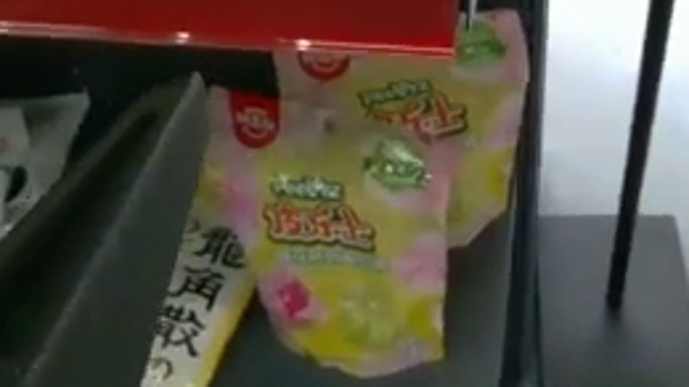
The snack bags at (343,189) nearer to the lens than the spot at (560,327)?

yes

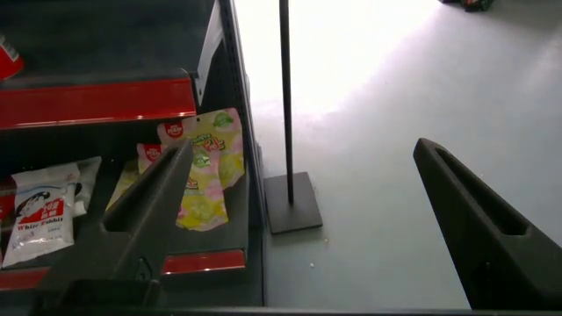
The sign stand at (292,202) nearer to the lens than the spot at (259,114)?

yes

